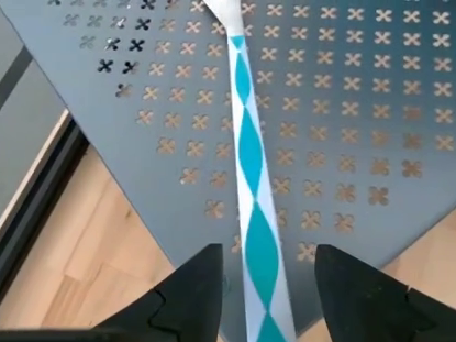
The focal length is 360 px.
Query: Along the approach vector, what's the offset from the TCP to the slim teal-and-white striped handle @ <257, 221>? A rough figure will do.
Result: 9 mm
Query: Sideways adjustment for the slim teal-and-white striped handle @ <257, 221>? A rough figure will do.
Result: 4 mm left
